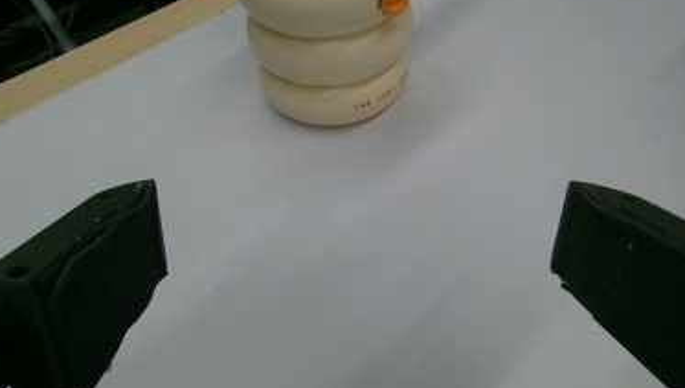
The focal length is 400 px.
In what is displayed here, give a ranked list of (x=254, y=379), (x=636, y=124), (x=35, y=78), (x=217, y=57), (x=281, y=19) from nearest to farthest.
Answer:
1. (x=254, y=379)
2. (x=281, y=19)
3. (x=636, y=124)
4. (x=217, y=57)
5. (x=35, y=78)

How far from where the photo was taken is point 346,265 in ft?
0.664

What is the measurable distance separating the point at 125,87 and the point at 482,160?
26.6 cm

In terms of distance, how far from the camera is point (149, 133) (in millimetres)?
268

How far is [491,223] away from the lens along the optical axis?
21.4 cm

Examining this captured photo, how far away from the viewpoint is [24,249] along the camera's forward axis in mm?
62

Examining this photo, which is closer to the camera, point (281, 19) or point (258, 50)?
point (281, 19)

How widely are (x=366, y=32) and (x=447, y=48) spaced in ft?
0.383

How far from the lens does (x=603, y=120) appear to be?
0.255m

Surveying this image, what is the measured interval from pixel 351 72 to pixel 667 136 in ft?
0.640

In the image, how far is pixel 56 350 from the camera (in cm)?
5.9

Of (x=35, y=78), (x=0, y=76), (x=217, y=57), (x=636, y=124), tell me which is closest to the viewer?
(x=636, y=124)

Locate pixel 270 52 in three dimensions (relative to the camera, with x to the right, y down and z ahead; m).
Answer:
(-0.041, -0.081, 0.228)

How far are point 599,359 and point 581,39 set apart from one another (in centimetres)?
24.2

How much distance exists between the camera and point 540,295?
0.189 m

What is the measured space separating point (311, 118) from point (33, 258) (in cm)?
20.3

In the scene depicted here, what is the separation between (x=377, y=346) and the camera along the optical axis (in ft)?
0.585

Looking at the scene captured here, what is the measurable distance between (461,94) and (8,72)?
181.7 cm

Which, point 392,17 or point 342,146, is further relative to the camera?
point 342,146

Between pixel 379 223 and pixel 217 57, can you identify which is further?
pixel 217 57

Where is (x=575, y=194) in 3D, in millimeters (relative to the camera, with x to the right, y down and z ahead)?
(49, 0, 85)

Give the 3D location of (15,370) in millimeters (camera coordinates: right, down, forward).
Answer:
(-50, 27, 59)

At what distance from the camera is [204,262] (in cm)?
20.6
